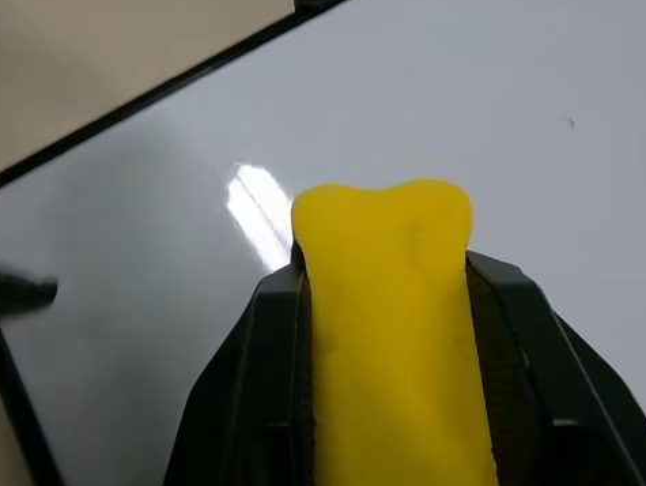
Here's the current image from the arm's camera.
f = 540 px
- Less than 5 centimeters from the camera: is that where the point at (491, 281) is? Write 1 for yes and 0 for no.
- 0
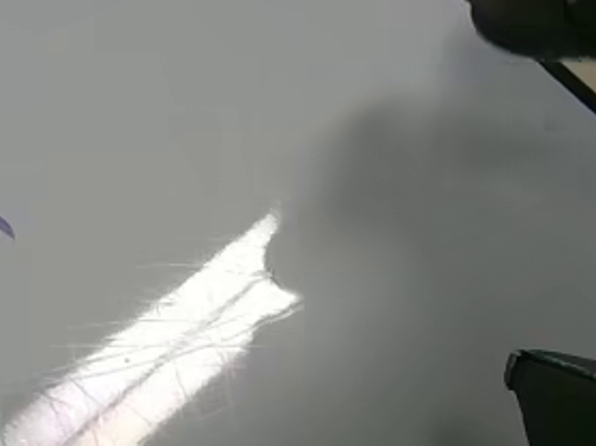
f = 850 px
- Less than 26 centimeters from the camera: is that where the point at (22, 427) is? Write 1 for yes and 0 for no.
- 1
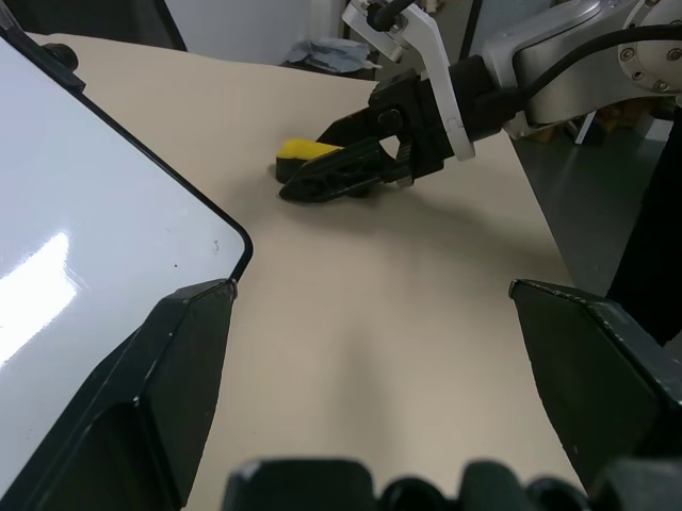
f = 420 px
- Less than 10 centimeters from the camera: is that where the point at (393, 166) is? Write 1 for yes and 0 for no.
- 0
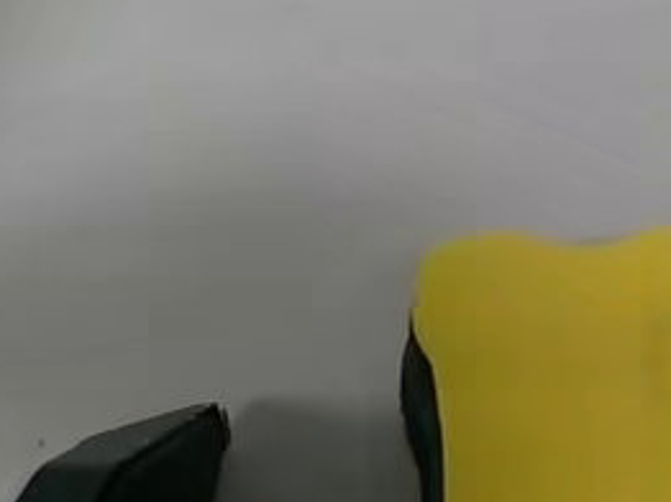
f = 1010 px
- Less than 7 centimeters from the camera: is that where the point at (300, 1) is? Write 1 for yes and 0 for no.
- 0
